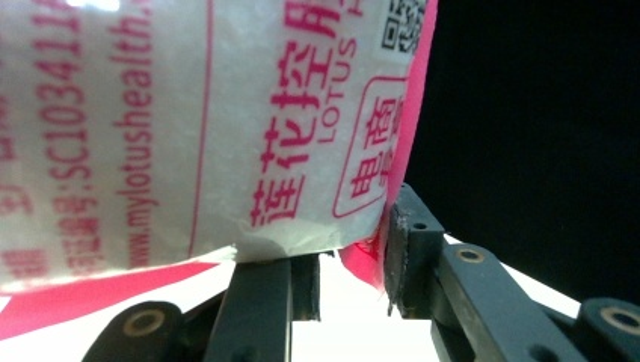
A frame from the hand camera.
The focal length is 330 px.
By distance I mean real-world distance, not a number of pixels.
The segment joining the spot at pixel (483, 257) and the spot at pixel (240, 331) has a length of 53mm.
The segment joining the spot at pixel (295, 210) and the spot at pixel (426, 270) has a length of 35mm.
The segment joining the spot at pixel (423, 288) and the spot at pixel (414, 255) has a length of 10mm.
